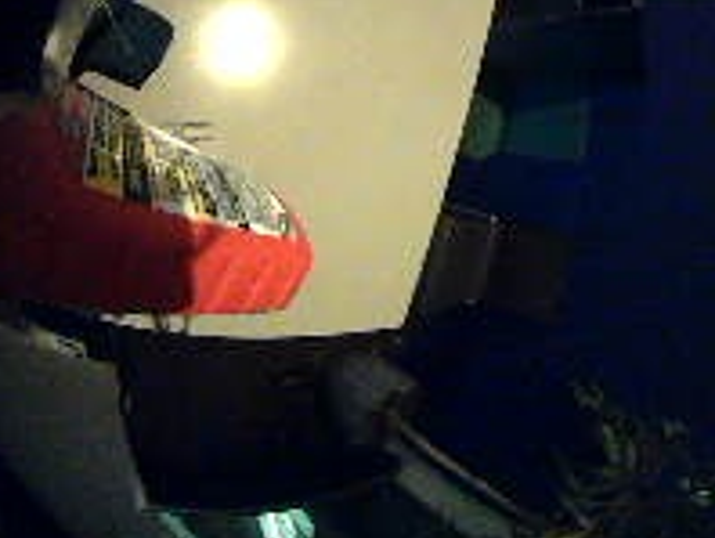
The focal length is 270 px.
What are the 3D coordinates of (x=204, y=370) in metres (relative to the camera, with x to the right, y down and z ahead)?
(-0.749, 0.538, 1.294)

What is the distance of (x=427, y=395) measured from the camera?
74.82 inches

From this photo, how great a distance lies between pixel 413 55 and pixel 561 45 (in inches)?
35.47

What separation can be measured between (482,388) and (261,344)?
123.5 cm

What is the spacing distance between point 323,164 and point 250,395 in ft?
5.15

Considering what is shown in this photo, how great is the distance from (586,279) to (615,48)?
3.292 ft

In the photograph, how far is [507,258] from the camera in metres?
1.23

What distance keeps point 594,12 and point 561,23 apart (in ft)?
0.42

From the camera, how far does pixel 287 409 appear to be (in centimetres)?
167.9

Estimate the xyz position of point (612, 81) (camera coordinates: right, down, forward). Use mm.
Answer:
(1143, -744, 673)

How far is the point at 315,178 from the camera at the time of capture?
0.990 ft

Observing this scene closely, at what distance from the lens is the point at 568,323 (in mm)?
1097

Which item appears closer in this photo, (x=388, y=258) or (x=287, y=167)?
(x=287, y=167)

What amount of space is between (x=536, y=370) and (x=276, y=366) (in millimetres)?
1342

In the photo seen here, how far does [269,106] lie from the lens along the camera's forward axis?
9.48 inches

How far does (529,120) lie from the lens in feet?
3.54

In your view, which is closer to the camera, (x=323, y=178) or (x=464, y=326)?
(x=323, y=178)

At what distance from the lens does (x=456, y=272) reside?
1132 millimetres

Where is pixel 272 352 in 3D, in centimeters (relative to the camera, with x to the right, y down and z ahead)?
(-44.1, 44.7, 146.1)

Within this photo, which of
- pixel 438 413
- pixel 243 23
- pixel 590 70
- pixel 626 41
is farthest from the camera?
pixel 438 413

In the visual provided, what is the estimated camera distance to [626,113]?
2.269ft

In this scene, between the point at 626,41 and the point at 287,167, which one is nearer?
the point at 287,167

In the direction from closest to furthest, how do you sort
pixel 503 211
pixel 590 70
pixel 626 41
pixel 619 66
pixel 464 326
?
pixel 626 41
pixel 619 66
pixel 590 70
pixel 503 211
pixel 464 326
